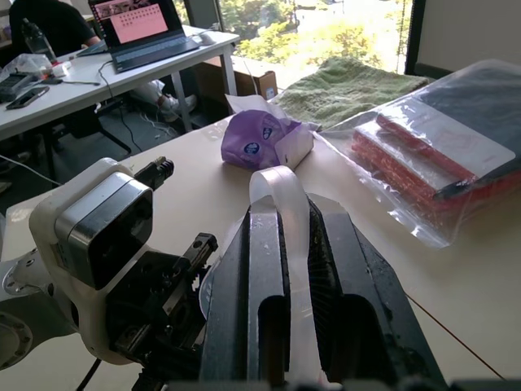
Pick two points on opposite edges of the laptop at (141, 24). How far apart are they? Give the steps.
True size ≈ 32.8 cm
Edge pixels: (103, 36), (177, 14)
Apparent size = √((177 - 103)² + (36 - 14)²) = 77 px
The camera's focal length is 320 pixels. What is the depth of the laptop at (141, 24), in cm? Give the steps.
Distance = focal length · true size / apparent size = 320 · 32.8 / 77 = 136.3 cm
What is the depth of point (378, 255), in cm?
7.1
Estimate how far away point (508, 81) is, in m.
0.450
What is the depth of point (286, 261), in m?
0.069
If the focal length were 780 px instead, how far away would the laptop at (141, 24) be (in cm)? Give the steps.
Distance = focal length · true size / apparent size = 780 · 32.8 / 77 = 332.3 cm
